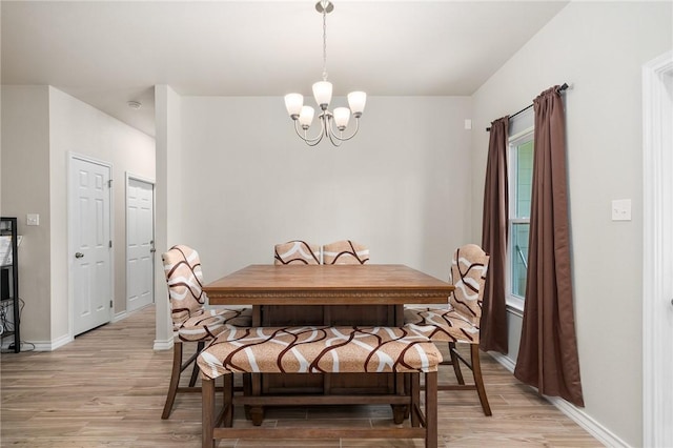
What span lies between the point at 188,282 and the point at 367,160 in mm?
2268

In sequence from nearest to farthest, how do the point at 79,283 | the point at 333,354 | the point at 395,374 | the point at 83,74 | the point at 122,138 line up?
the point at 333,354 → the point at 395,374 → the point at 83,74 → the point at 79,283 → the point at 122,138

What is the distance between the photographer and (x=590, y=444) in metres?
1.95

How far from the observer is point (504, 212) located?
9.95 feet

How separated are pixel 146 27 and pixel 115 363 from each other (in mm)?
2730

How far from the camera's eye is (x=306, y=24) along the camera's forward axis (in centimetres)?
249

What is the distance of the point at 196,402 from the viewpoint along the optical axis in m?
2.45

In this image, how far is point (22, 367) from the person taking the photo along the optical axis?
3055 millimetres

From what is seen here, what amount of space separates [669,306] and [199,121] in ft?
13.2

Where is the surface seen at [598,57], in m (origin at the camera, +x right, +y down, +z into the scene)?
(1.46, -0.93, 2.00)

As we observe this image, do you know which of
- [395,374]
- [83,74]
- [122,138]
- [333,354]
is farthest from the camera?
[122,138]

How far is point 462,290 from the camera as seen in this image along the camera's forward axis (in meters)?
2.45

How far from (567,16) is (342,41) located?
148 centimetres

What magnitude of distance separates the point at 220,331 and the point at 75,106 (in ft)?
10.7

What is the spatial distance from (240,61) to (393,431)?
292cm

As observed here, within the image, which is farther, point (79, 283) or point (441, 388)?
point (79, 283)

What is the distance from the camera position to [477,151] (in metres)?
3.73

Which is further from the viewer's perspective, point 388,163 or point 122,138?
point 122,138

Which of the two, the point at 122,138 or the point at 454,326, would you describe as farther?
the point at 122,138

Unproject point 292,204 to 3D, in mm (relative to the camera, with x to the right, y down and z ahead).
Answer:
(-472, -210, 3889)

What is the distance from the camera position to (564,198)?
2.21 metres

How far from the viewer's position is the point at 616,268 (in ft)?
6.20

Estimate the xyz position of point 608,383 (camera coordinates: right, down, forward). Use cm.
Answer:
(146, 86, 194)
